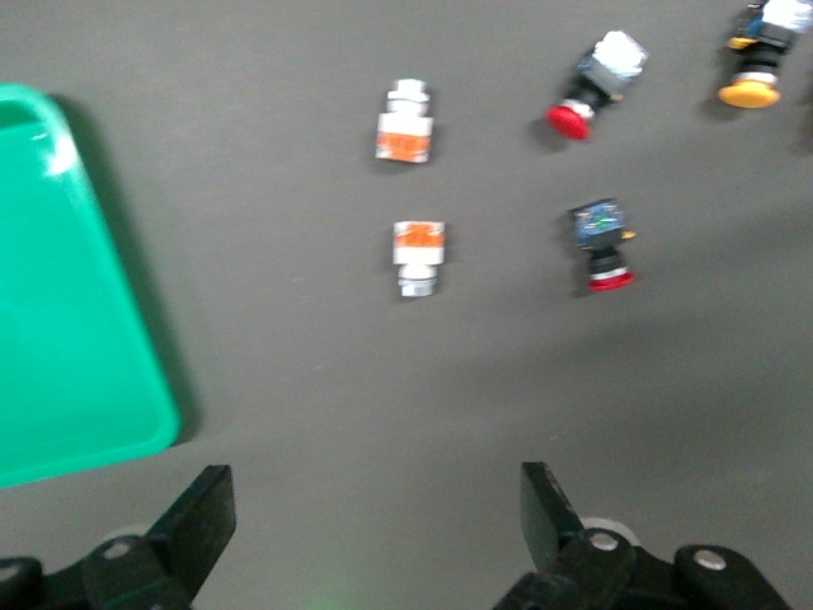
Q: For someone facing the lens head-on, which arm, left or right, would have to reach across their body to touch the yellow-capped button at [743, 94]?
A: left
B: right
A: B: right
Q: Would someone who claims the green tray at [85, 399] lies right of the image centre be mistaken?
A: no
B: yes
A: B: yes
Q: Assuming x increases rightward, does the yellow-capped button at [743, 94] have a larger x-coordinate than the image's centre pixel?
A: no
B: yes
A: B: yes
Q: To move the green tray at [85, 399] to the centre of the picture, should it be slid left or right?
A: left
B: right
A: B: right
